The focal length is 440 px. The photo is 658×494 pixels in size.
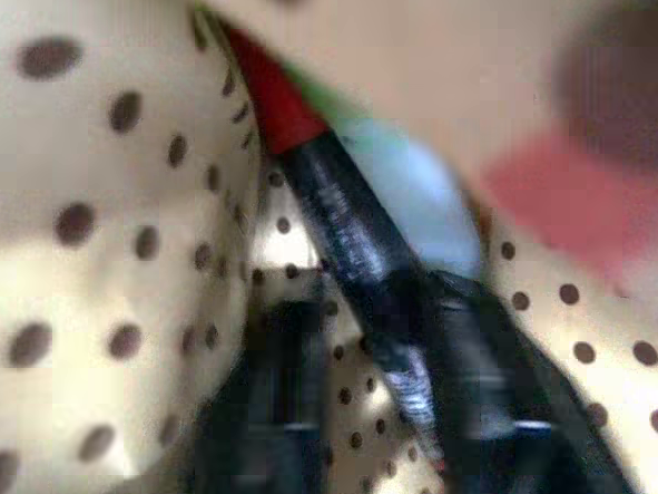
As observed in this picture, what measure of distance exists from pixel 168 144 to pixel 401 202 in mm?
54

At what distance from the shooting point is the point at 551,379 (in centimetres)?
6.6

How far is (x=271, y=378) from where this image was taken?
0.066m

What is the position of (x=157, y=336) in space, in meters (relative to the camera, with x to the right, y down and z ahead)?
(-0.026, 0.013, 0.066)

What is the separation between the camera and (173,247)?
6.8 cm

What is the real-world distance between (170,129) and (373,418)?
0.278 ft

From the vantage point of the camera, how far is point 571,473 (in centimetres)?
5.7

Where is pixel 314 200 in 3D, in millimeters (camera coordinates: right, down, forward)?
(-3, -10, 98)

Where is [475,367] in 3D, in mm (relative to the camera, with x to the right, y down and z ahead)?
(23, 18, 67)

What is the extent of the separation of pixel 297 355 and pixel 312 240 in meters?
0.048

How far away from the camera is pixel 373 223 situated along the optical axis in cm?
9.8

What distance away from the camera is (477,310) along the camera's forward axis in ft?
0.254

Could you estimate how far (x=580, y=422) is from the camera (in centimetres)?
6.1

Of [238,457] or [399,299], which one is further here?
[399,299]

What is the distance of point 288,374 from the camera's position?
0.221ft

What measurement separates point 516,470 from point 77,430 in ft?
0.195

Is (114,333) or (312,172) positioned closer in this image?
(114,333)

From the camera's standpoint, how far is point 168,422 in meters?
0.067

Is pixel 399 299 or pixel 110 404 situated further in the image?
pixel 399 299

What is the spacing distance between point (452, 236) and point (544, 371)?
0.132ft
